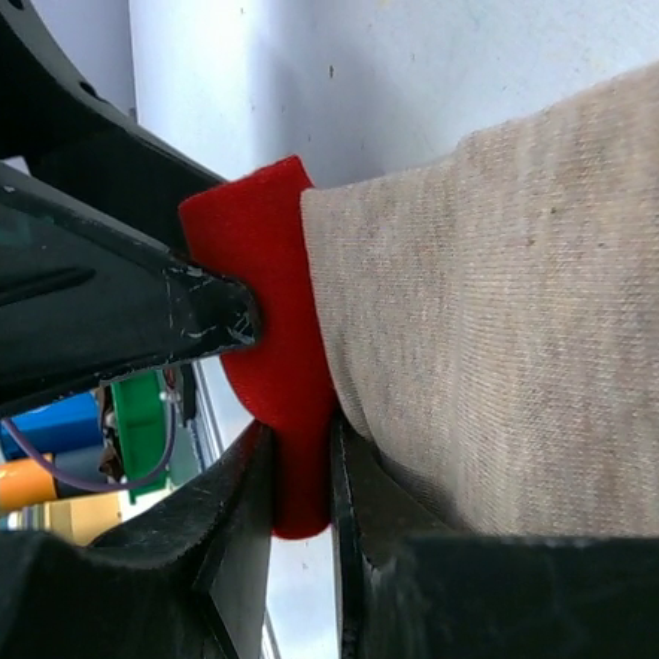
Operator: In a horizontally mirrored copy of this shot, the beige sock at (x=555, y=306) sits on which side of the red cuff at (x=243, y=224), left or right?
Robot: left
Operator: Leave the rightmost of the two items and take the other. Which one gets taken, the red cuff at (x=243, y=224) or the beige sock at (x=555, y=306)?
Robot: the red cuff
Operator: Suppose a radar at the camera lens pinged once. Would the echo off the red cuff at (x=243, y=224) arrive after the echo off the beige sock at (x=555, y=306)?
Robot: yes
